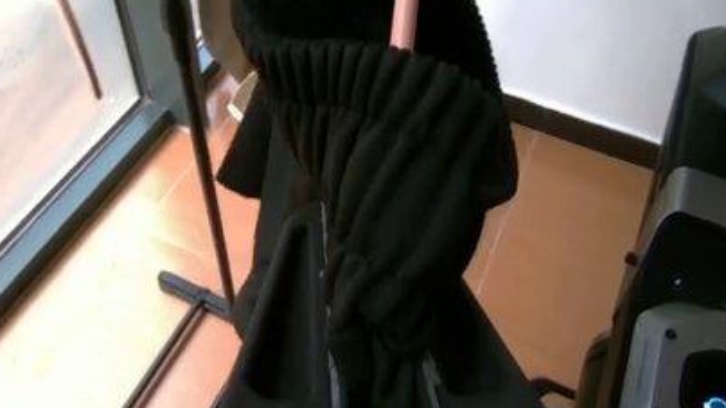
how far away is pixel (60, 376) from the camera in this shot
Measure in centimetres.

Pixel (60, 376) appears at a camera distance of 120.2 centimetres.

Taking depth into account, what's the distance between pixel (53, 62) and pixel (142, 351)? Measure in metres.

Between pixel (53, 62) and pixel (142, 351), the distance is 0.705 metres.

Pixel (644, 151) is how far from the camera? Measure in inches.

From the lens, pixel (644, 151) is about 68.4 inches away.

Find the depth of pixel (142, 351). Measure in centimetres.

The distance between the lens and pixel (142, 351) is 126.9 centimetres.

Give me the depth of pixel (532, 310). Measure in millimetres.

From where the picture was taken, pixel (532, 310) is about 1480 millimetres away.

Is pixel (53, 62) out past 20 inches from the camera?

yes

